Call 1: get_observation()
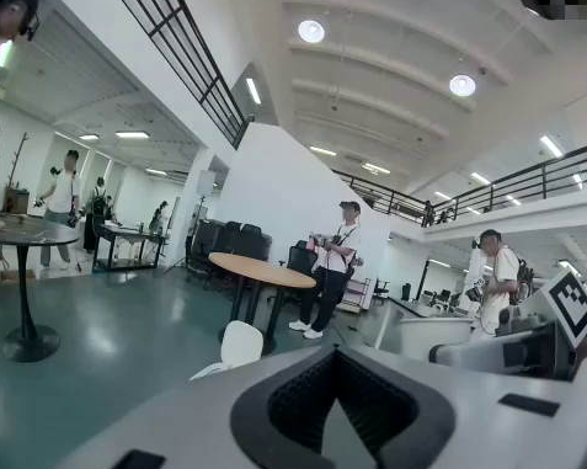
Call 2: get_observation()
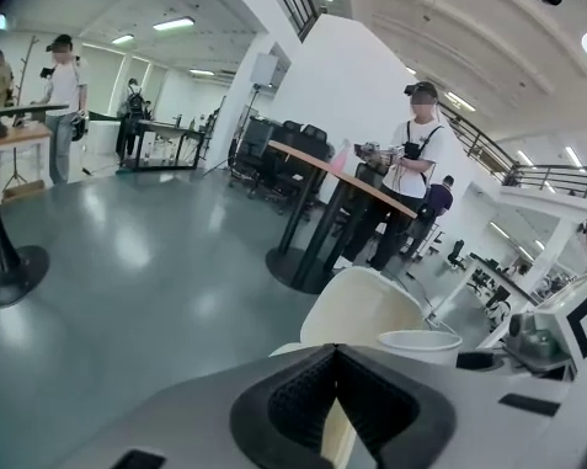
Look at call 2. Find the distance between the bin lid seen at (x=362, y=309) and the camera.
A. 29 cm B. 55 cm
A.
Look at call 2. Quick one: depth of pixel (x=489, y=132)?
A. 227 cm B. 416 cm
B.
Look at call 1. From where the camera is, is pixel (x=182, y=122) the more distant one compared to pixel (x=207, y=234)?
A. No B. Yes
A.
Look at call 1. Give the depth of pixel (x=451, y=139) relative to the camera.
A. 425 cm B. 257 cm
A.
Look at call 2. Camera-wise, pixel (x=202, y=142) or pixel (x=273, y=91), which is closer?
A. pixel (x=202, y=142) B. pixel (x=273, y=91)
A.
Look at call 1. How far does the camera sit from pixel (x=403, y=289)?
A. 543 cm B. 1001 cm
A.
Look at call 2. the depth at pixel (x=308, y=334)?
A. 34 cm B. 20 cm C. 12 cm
A.
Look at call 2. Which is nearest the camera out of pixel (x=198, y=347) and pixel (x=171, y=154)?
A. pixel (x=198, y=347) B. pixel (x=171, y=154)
A.
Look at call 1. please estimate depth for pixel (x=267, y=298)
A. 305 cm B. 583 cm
A.
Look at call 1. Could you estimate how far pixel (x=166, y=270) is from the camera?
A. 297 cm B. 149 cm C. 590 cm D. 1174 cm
A.
